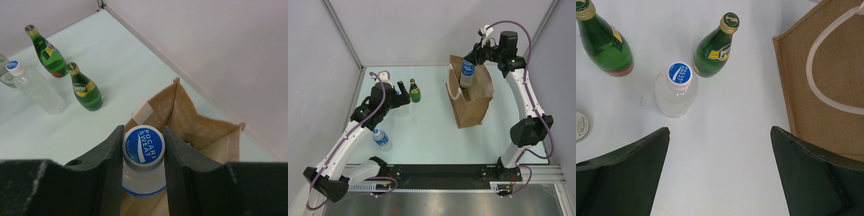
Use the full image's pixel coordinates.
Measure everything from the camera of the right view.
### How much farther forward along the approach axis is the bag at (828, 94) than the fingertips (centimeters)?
16.1 centimeters

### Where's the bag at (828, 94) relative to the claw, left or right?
Right

